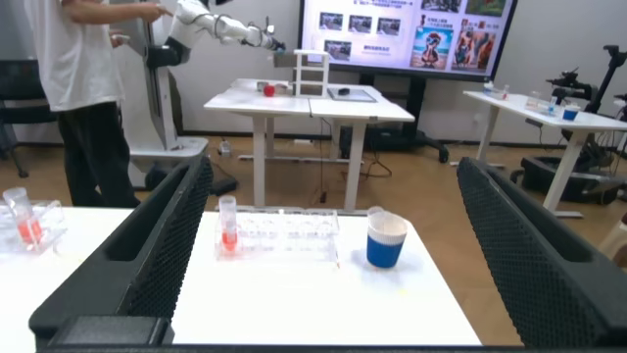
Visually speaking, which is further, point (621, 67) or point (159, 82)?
point (621, 67)

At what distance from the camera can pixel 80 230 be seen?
0.677m

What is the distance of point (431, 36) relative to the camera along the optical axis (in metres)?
2.899

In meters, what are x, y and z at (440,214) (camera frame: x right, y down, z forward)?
(0.920, 0.244, 2.257)

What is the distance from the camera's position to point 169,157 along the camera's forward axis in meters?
2.216

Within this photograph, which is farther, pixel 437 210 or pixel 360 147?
pixel 437 210

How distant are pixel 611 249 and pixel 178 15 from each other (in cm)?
254.3

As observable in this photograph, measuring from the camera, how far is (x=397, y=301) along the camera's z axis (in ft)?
1.806

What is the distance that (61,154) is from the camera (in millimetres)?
2836

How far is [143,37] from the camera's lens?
1936 millimetres

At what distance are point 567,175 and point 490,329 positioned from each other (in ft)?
4.598

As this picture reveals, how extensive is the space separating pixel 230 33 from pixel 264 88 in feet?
1.302

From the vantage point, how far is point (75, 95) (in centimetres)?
139.8

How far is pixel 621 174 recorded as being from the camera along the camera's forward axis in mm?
2982

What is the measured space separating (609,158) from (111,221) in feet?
11.816

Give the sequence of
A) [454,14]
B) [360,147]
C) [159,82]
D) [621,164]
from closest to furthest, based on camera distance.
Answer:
[360,147]
[159,82]
[454,14]
[621,164]

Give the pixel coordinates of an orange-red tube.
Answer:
(227, 226)

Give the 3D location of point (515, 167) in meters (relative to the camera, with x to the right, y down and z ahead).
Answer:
(2.101, -0.130, 3.236)
